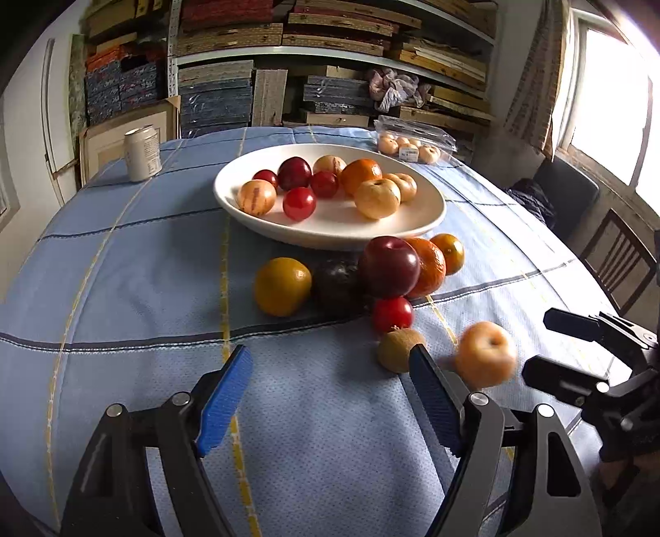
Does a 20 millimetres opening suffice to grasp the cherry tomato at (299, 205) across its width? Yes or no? No
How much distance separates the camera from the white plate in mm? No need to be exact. Its depth is about 237 millimetres.
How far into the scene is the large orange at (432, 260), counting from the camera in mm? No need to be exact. It's roughly 173 millimetres from the lens.
